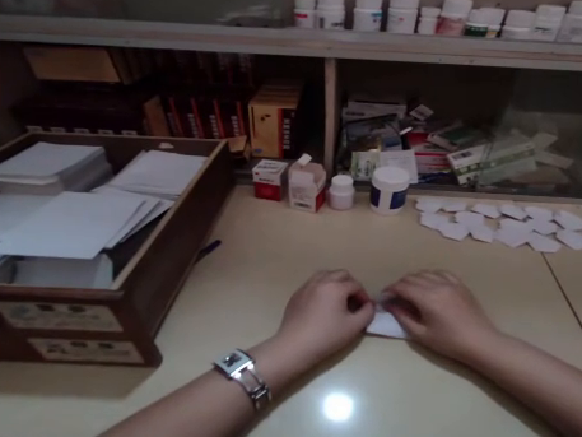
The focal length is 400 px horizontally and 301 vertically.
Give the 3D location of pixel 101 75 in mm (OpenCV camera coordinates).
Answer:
(-298, -301, 642)

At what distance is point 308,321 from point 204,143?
14.52 inches

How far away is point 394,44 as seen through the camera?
1.412ft

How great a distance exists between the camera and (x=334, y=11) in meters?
0.437

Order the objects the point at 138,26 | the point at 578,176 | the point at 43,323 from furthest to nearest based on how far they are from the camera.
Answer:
the point at 578,176 → the point at 138,26 → the point at 43,323

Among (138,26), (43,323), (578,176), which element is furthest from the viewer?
(578,176)

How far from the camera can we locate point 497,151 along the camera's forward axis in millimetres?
568

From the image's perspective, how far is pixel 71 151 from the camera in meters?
0.615

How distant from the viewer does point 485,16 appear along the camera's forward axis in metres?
0.414

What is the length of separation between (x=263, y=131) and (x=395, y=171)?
0.262 metres

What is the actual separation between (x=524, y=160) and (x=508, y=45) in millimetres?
251

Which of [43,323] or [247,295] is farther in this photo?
[247,295]

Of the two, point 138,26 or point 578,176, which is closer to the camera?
point 138,26

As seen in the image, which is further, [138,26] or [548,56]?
[138,26]

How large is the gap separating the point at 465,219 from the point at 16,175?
610 mm

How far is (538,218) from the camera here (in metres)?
0.568

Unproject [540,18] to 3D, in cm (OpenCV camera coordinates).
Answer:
(30.1, -31.7, 40.1)

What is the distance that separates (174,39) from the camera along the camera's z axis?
0.476m

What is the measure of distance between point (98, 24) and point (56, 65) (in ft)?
0.702

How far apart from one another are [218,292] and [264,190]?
208 mm

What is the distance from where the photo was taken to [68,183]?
0.575 meters

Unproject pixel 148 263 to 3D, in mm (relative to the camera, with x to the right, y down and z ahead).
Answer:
(-127, 51, 413)

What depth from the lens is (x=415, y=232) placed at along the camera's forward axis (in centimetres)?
56.5
